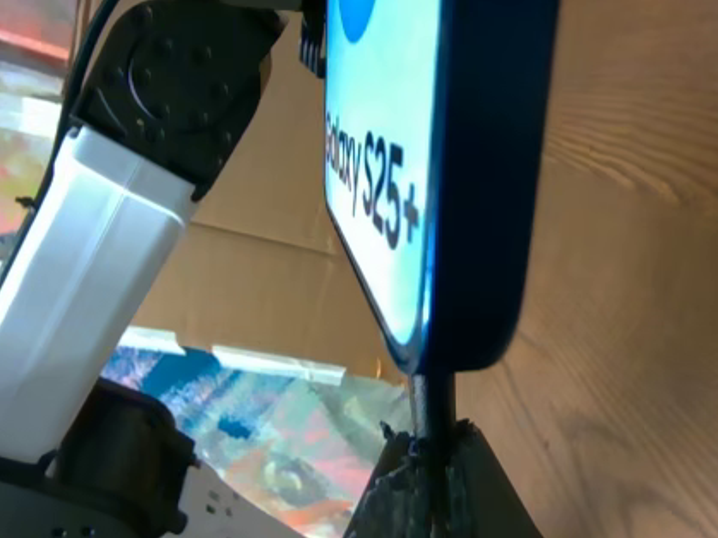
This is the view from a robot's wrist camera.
Operator: Which one is farther, camera-wise: the point at (x=81, y=518) or the point at (x=436, y=437)?
Robot: The point at (x=81, y=518).
Operator: Range to the point at (x=175, y=292)?
Robot: 93.1 centimeters.
Operator: How far is it from the point at (x=72, y=175) over to the point at (x=436, y=437)?
Robot: 20.6 centimeters.
Operator: Depth reading at the point at (x=72, y=175)?
Robot: 23.5 centimeters.
